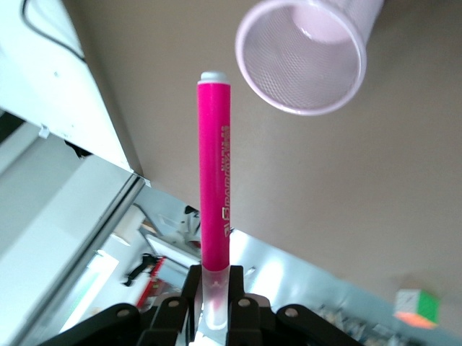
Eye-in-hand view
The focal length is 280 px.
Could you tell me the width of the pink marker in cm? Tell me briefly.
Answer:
That'd be about 1.4 cm.
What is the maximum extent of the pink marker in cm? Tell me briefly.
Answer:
Roughly 12.7 cm at its longest.
